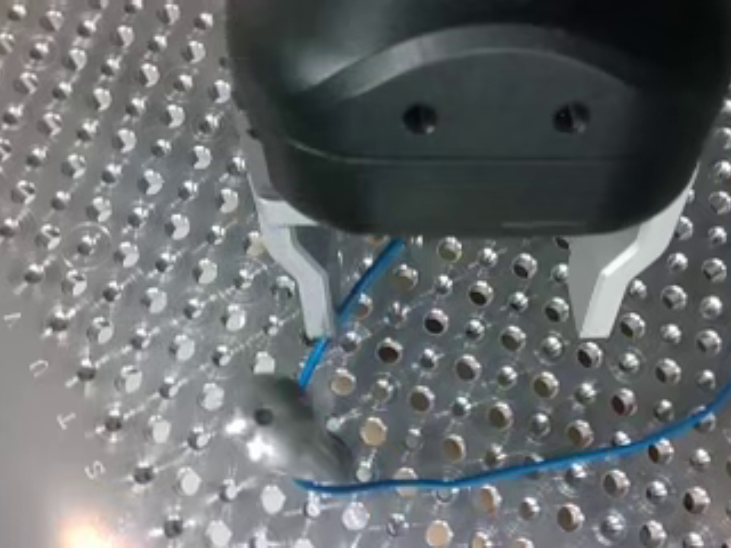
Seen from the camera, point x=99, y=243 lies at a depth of 25.5 cm.
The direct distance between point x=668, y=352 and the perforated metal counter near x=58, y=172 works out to 23.2 cm.
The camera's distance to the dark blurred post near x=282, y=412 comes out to 23.7 cm.
